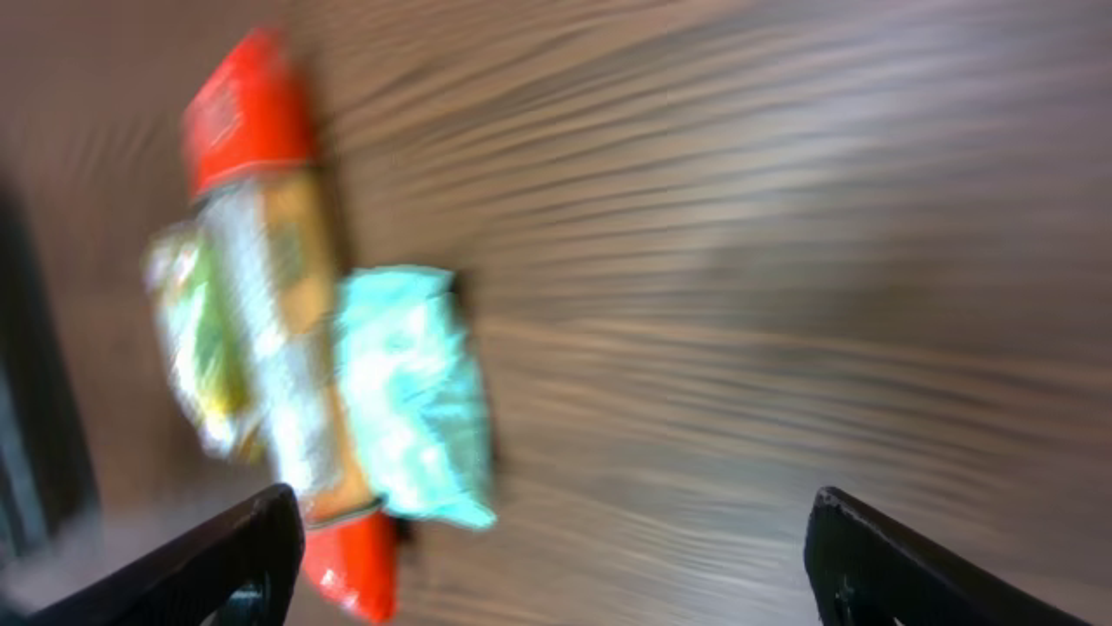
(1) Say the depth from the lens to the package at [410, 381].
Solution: Looks like 27.1 cm.
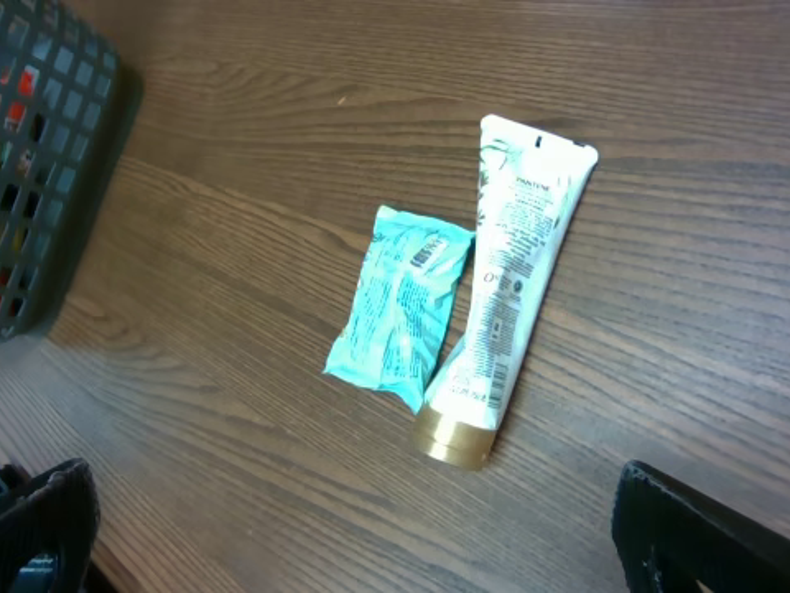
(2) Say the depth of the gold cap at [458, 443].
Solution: Looks like 30.2 cm.
